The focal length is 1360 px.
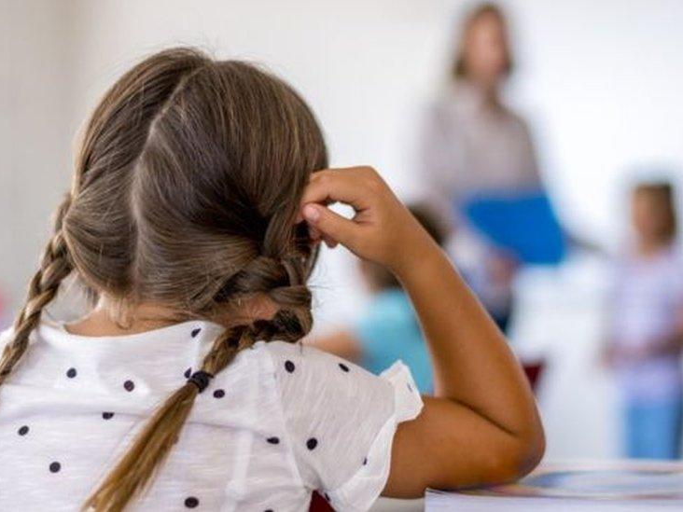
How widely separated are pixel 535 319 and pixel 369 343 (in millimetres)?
1850

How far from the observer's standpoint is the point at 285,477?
0.88m

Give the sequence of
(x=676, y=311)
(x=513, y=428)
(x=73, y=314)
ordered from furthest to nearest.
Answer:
(x=676, y=311), (x=73, y=314), (x=513, y=428)

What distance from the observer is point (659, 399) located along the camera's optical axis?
415 cm

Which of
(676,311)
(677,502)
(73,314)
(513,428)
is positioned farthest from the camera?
(676,311)

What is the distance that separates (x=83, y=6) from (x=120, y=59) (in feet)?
1.15

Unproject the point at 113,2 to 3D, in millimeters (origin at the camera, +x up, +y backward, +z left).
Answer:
(940, -5056, 845)

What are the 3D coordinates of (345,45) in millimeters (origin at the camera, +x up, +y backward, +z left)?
(719, -4641, -14)

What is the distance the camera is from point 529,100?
431cm

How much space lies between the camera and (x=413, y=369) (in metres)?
2.48

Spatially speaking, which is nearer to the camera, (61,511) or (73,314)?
(61,511)

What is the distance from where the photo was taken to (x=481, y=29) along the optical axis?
4345 mm

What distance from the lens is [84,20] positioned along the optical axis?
5.12 meters

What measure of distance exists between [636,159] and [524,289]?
55 centimetres

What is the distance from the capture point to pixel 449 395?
3.25 feet

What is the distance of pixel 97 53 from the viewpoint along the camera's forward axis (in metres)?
5.10

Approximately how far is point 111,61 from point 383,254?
4248 mm

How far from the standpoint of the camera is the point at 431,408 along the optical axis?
0.95 m

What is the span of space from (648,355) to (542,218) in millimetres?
546

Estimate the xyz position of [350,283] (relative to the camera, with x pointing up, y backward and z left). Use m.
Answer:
(-0.09, -4.62, -0.03)

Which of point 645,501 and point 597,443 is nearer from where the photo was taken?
point 645,501

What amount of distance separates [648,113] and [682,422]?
95cm

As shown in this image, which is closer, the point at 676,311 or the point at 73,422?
the point at 73,422
